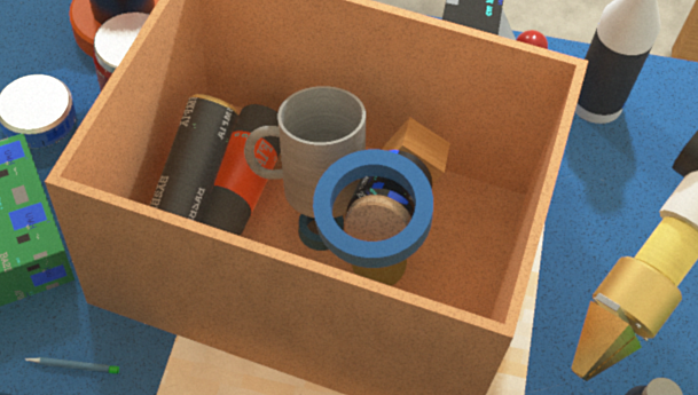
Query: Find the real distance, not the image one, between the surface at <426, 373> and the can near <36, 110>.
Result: About 53.4 centimeters
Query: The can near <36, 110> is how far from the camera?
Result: About 106.8 centimeters
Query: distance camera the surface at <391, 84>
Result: About 101.0 centimeters
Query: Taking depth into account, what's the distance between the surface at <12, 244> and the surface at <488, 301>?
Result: About 48.4 centimeters
